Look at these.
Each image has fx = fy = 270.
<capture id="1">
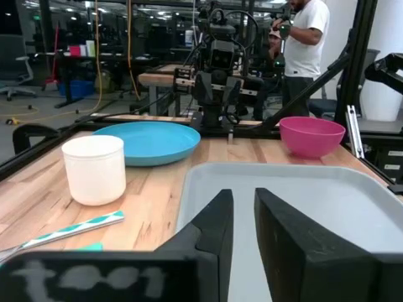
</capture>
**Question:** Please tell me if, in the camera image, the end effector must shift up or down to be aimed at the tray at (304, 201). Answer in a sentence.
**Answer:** Move the hand down.

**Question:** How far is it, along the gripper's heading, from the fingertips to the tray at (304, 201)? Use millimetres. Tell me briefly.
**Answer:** 308mm ahead.

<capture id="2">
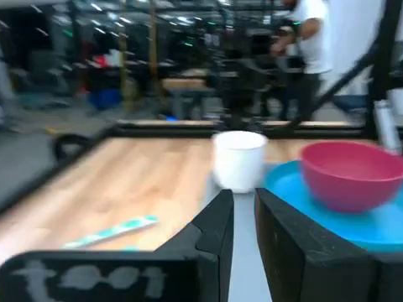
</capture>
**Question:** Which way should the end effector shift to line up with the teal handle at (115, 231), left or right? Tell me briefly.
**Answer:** Easy: left.

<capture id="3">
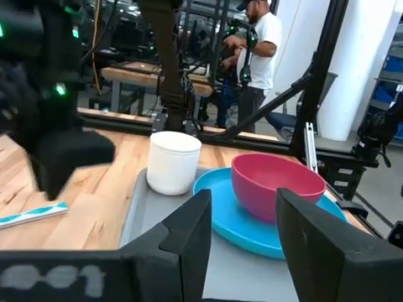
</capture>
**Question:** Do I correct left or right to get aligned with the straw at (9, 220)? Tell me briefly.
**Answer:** Left, judging by the image.

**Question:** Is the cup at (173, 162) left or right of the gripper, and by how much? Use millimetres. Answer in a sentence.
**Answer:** I'd say 88mm to the left.

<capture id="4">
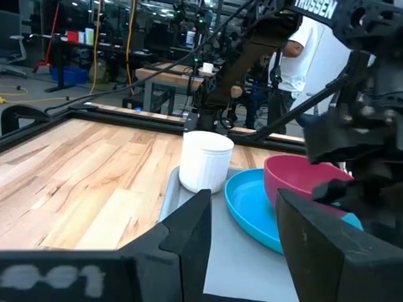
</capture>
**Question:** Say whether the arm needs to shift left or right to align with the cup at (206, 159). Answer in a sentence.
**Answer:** I'd say left.

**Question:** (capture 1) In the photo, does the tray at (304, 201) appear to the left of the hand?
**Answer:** no

